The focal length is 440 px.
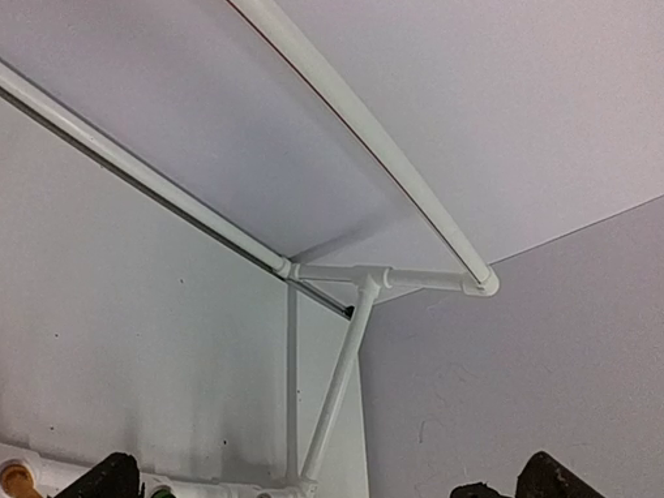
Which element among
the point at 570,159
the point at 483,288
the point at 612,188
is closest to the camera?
the point at 483,288

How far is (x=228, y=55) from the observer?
472 mm

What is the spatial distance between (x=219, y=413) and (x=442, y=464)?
17.53 inches

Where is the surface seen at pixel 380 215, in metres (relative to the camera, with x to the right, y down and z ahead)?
(0.080, -0.055, 0.735)

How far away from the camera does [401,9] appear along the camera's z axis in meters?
0.437

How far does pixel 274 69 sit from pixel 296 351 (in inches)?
18.30

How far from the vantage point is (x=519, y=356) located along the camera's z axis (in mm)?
764

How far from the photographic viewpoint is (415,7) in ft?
1.428

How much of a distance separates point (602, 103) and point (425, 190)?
1.193 feet

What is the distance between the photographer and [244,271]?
2.332 feet

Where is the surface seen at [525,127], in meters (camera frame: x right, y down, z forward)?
(0.278, -0.177, 0.585)

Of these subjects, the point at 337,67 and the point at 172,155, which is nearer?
the point at 337,67

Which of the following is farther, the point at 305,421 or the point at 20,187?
the point at 305,421

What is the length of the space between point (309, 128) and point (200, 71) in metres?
0.163

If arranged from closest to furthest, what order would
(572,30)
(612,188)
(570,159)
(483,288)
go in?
(572,30)
(483,288)
(570,159)
(612,188)

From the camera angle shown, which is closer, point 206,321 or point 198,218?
point 206,321

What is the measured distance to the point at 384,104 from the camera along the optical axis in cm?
54.8

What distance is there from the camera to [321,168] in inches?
25.10

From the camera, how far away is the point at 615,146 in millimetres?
614

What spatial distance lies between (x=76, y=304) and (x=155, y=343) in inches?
4.52

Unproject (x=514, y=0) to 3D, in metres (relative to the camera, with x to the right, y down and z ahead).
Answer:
(0.207, -0.283, 0.423)

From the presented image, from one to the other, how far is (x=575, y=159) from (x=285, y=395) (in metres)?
0.606

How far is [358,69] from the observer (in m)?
0.502
